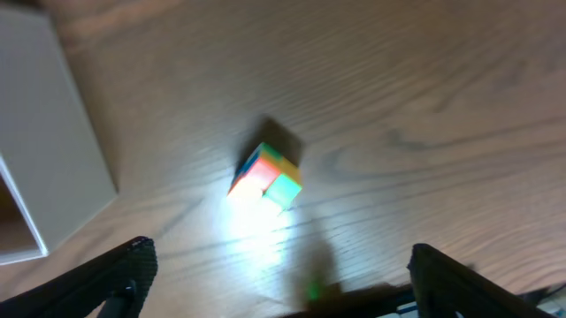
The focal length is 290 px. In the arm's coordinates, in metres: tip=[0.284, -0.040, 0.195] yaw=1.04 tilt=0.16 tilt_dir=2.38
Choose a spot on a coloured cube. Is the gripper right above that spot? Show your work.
Coloured cube: pixel (268, 176)
Spot straight below the gripper: (274, 136)
Offset right in the image ≈ -0.006 m
Offset up in the image ≈ -0.025 m
Image right, in the arm's axes = (cos(yaw), sin(yaw)) = (cos(1.04), sin(1.04)) = (0.506, 0.862)
Image up, in the arm's axes = (-sin(yaw), cos(yaw)) = (-0.862, 0.506)
Move = offset right * image right + offset up * image up = -0.006 * (0.506, 0.862) + (-0.025) * (-0.862, 0.506) = (0.019, -0.018) m
Goal = tip + move = (0.284, -0.040) + (0.019, -0.018) = (0.303, -0.058) m
Length of the move = sqrt(0.019^2 + (-0.018)^2) = 0.026 m
Lined up (within 0.02 m)? 0.026 >= 0.02, so no
